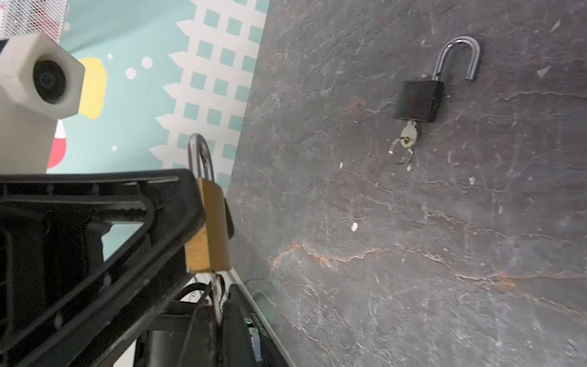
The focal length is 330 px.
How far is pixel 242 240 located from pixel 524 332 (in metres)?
0.372

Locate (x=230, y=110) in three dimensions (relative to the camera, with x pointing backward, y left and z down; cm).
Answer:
(-66.8, 13.5, -14.6)

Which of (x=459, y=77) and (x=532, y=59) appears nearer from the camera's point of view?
(x=532, y=59)

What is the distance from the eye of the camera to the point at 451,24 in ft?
0.863

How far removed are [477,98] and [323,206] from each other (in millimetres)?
168

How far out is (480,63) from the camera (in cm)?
24.4

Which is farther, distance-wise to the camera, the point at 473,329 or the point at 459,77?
the point at 459,77

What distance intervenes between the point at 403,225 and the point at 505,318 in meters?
0.079

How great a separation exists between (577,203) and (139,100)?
1.955 feet

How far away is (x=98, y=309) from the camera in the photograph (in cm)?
8.0

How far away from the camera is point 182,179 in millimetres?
88

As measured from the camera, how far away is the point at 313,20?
1.425ft

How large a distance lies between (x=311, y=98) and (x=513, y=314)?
0.893ft

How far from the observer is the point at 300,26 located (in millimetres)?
461

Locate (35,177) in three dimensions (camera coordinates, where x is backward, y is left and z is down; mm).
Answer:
(-87, 81, -1)

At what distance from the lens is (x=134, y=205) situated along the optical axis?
9.0cm

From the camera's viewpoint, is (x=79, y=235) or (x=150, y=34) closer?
(x=79, y=235)

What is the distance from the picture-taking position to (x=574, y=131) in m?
0.200

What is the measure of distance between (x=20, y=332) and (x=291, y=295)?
32.6 cm

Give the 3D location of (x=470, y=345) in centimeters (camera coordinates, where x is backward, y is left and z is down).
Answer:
(-23.0, -9.8, 8.6)

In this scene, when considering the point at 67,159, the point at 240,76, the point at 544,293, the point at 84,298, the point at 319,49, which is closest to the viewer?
the point at 84,298

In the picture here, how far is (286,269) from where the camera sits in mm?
405

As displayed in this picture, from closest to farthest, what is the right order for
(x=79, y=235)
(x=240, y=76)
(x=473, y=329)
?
(x=79, y=235) → (x=473, y=329) → (x=240, y=76)
